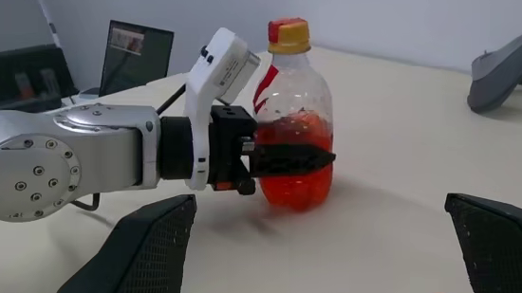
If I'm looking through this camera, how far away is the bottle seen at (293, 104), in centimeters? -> 28.7 cm.
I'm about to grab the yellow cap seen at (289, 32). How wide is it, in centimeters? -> 2.9 cm.
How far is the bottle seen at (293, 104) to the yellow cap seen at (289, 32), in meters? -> 0.052 m.
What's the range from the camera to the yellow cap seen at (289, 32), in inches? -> 10.5 in.
